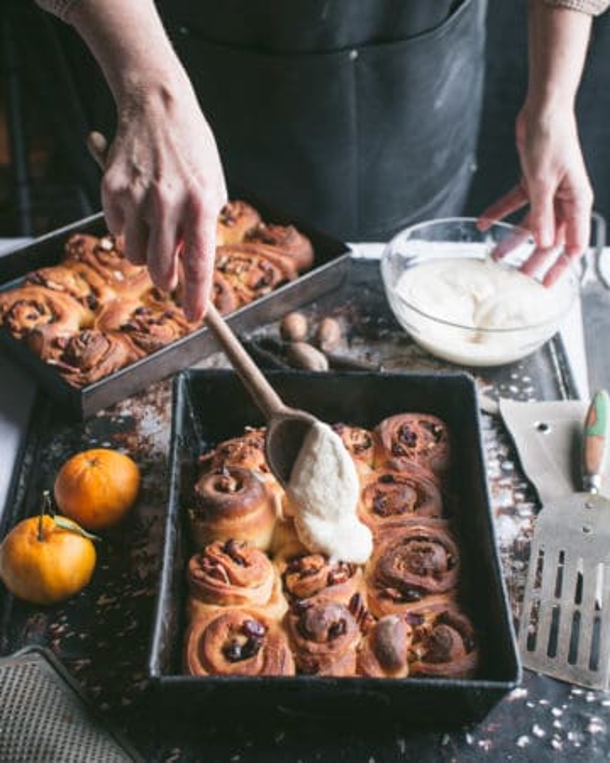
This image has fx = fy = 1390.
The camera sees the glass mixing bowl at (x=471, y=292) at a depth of one hundred fourteen centimetres.
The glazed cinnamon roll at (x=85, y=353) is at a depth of one hundred seven centimetres.
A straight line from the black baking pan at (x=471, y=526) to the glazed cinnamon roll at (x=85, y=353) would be thirty-four centimetres long.
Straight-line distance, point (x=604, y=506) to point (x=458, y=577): thirteen centimetres.
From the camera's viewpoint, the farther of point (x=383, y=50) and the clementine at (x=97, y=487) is point (x=383, y=50).
